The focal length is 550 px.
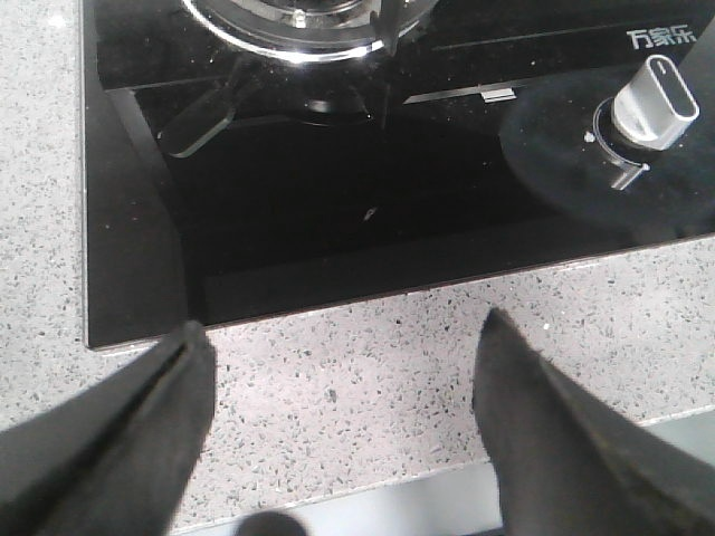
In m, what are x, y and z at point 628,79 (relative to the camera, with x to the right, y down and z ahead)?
(0.170, -0.103, 0.347)

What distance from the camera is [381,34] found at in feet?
1.096

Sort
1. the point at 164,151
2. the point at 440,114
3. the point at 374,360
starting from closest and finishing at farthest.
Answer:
1. the point at 374,360
2. the point at 164,151
3. the point at 440,114

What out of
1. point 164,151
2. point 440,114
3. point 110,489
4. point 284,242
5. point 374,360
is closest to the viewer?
point 110,489

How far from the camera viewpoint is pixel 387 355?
268 mm

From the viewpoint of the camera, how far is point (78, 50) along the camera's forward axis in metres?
0.338

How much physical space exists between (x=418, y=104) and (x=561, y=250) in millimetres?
120

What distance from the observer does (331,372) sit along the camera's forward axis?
263mm

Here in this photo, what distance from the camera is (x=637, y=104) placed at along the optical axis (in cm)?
31.5

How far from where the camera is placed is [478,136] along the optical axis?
1.061ft

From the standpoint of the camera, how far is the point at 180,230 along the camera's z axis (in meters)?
0.288

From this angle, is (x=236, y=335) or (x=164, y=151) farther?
(x=164, y=151)

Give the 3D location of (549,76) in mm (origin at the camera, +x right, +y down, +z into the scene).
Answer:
(120, -105, 346)

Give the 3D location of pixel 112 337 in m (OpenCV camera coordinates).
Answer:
(-0.117, 0.045, 0.263)

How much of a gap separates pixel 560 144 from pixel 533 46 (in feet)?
0.252

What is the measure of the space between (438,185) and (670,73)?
0.141 metres

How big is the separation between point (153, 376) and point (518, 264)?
23.5 centimetres

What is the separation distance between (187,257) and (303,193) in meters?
0.070

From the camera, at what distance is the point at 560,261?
0.293 m

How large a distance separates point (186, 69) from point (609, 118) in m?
0.257

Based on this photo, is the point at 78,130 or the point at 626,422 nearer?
the point at 626,422

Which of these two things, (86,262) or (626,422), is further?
(86,262)

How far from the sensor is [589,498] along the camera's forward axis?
7.5 centimetres
